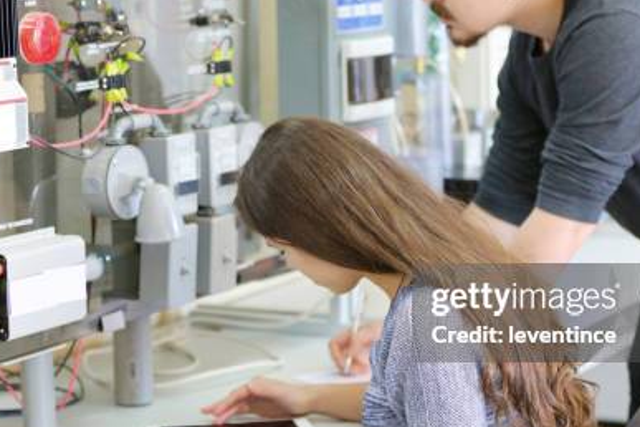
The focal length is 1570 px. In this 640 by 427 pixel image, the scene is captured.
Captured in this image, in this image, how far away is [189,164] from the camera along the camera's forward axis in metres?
2.44

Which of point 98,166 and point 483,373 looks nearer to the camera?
point 483,373

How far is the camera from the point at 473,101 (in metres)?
3.92

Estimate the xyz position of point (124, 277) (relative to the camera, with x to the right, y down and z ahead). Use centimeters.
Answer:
(-30, 10, 238)

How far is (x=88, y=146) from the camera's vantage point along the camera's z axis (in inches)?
89.6

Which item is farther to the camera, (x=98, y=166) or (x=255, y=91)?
(x=255, y=91)

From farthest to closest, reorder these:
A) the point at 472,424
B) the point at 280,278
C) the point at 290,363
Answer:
the point at 280,278
the point at 290,363
the point at 472,424

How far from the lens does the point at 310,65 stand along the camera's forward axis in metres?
2.76

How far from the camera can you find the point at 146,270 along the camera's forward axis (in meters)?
2.38

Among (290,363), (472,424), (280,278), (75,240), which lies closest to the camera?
(472,424)

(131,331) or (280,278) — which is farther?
(280,278)

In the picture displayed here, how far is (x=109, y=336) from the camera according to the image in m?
2.89

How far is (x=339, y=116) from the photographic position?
9.19ft

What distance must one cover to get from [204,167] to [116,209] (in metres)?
0.23

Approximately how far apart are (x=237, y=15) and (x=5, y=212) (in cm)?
67

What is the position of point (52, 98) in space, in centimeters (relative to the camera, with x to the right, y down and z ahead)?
(-38, -16, 220)

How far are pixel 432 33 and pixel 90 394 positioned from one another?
3.81 feet

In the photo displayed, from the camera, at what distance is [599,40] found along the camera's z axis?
6.90 ft

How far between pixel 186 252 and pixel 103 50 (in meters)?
0.35

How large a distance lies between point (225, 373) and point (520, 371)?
0.84m

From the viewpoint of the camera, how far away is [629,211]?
230 cm

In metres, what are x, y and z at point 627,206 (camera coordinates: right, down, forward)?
(0.45, -0.01, 2.29)

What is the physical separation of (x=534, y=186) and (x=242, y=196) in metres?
0.74
